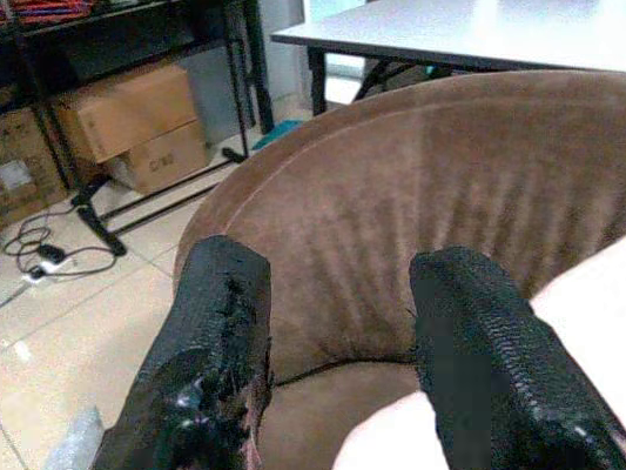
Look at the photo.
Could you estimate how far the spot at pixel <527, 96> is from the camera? 51.0 cm
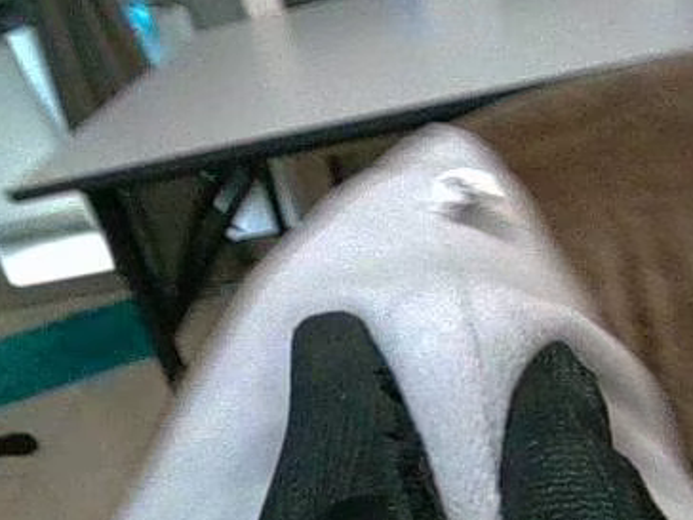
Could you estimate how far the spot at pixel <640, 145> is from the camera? 51.6 cm
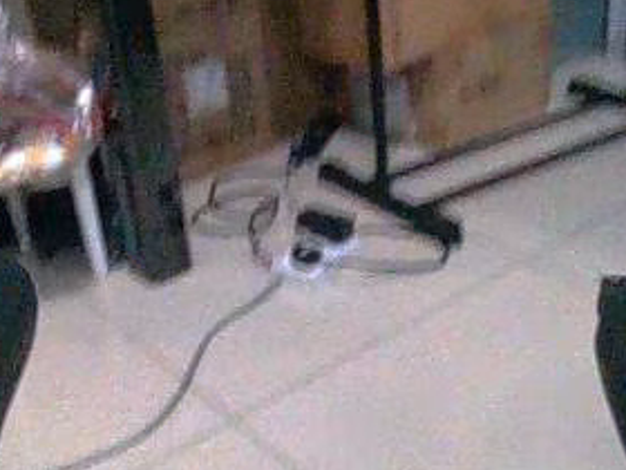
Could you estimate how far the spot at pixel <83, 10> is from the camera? 123.3 cm
